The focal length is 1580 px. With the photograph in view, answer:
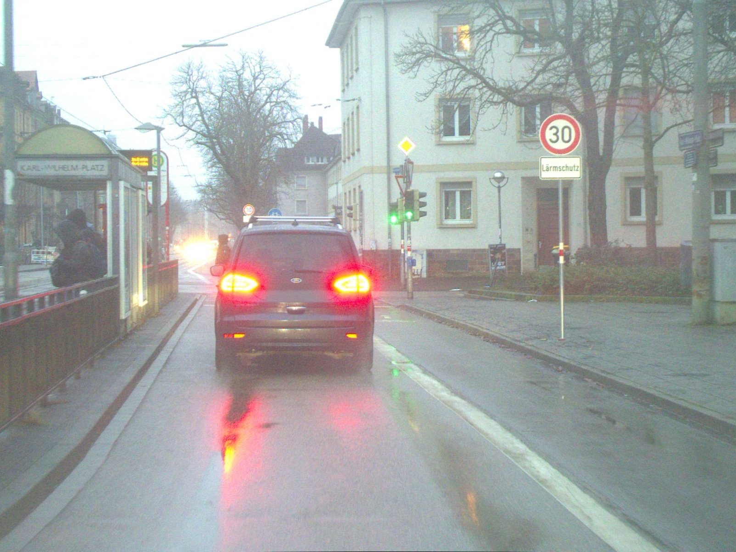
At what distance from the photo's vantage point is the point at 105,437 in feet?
39.3

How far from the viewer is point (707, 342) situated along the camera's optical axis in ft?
72.3

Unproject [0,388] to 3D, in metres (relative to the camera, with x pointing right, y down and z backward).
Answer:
(-2.40, 0.73, -10.30)

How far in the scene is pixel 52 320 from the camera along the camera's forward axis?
43.0 feet

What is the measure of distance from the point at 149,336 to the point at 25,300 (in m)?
10.5

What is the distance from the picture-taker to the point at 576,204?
2214 inches

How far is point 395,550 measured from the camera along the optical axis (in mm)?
7940

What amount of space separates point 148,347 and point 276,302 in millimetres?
4113

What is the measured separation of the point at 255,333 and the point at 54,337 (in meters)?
4.25

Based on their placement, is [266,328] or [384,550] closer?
[384,550]

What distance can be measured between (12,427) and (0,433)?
433mm

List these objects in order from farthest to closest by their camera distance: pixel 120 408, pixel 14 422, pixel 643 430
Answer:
1. pixel 643 430
2. pixel 120 408
3. pixel 14 422

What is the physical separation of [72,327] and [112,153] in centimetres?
721

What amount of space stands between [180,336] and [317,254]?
283 inches

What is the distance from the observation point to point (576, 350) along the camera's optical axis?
806 inches

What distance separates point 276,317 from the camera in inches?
677

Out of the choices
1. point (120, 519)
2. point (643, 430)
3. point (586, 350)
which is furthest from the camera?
point (643, 430)

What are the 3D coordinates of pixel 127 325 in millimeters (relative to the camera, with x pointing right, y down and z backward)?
(-3085, 631, -20248)

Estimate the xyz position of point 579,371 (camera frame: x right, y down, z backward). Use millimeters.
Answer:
(2506, 1124, -18625)

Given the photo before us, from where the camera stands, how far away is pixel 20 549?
25.7ft

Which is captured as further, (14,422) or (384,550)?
(14,422)

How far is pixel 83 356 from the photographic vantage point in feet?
50.1

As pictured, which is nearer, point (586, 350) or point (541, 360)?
point (586, 350)
